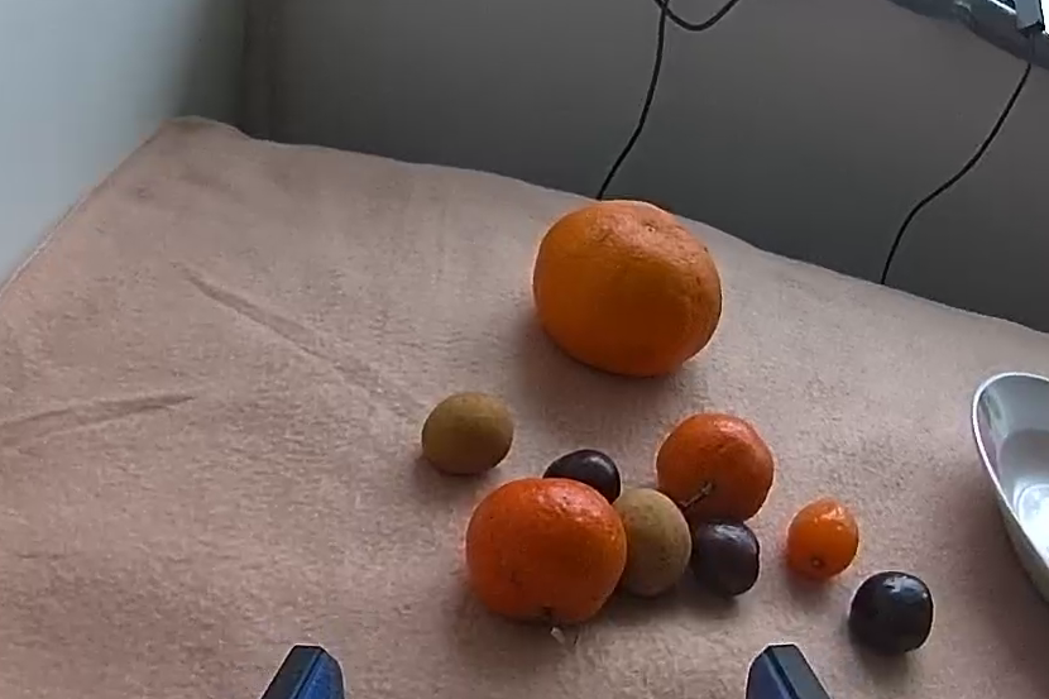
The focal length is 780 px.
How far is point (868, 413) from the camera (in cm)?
31.8
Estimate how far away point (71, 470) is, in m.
0.193
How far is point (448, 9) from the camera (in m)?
0.434
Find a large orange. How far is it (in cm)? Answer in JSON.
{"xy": [627, 292], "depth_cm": 26.2}
